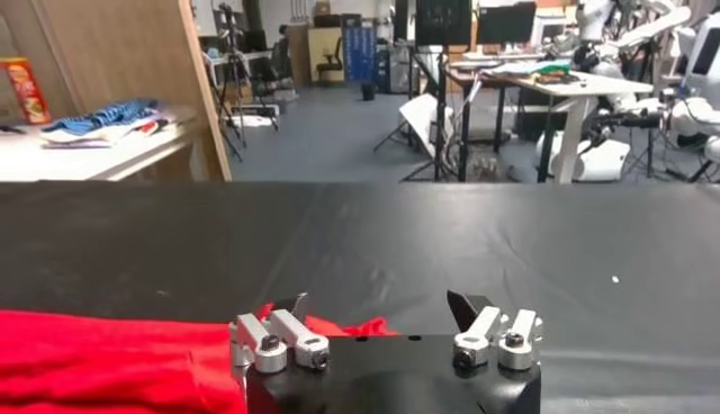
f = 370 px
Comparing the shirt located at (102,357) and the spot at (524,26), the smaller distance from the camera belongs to the shirt located at (102,357).
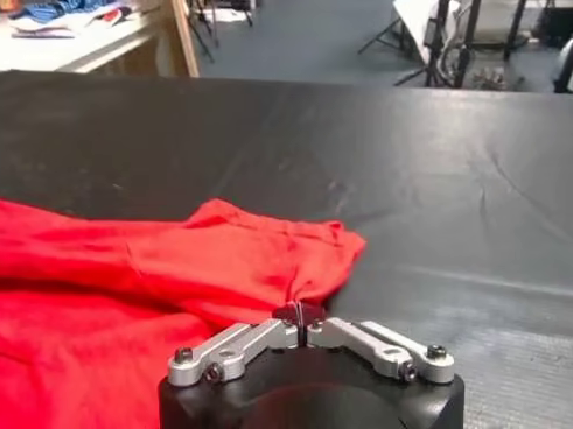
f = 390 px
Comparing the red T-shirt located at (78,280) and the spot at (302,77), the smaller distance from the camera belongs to the red T-shirt located at (78,280).
